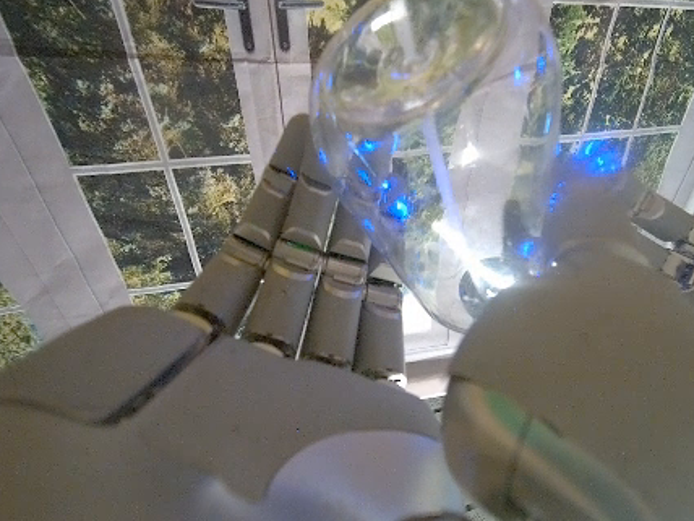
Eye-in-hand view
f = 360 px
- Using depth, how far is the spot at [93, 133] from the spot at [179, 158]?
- The estimated distance from the spot at [179, 158] to the spot at [93, 133] is 0.099 m.
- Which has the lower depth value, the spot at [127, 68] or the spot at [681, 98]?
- Comparing the spot at [127, 68] and the spot at [681, 98], the smaller distance from the camera belongs to the spot at [127, 68].
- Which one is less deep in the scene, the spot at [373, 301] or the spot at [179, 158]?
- The nearer to the camera, of the spot at [373, 301] and the spot at [179, 158], is the spot at [373, 301].
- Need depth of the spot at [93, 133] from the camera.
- The z-distance from the camera to the spot at [93, 133] is 0.516 m.
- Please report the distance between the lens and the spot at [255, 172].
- The distance from the camera to the spot at [255, 172] comes out to 0.580 m.
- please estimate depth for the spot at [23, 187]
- The spot at [23, 187] has a depth from the camera of 0.534 m.
